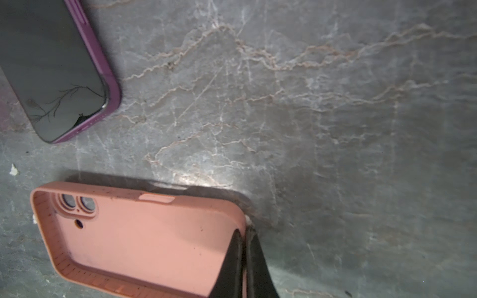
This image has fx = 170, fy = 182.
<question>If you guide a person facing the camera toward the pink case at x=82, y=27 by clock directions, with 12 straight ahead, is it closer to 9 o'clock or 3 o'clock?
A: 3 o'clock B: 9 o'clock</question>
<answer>A</answer>
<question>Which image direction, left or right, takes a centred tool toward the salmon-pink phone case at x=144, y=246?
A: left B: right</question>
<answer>A</answer>
